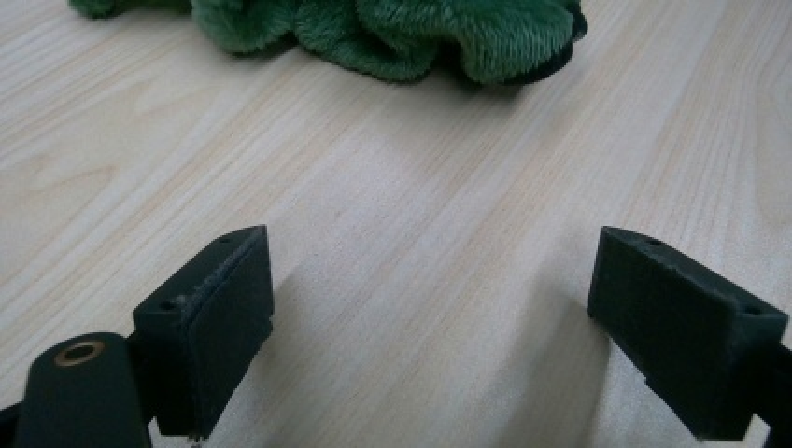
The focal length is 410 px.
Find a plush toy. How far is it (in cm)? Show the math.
Pixel: (383, 38)
Edges: (215, 42), (574, 42)
Apparent size = 574 − 215 = 359 px
True size ≈ 11.5 cm
Depth = focal length × true size ÷ apparent size = 410 × 11.5 ÷ 359 = 13.1 cm
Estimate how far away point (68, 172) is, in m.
0.122
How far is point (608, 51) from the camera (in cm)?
14.9
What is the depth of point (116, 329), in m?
0.100
